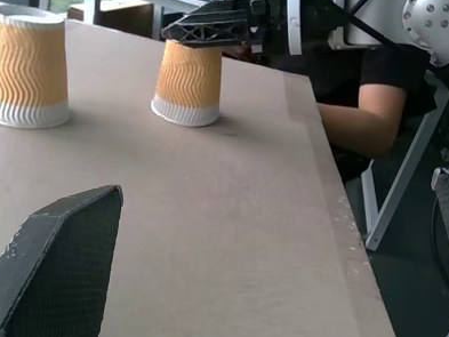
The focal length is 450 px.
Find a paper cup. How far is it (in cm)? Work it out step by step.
Position in the image: (25, 67)
Edge pixels: (21, 126), (38, 10)
Apparent span = √((38 − 21)² + (126 − 10)²) = 117 px
Actual span ≈ 9.8 cm
Distance = focal length × actual span ÷ apparent span = 450 × 9.8 ÷ 117 = 37.7 cm
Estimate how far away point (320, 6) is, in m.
0.37
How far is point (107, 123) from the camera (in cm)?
40.9
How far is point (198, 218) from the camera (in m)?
0.31
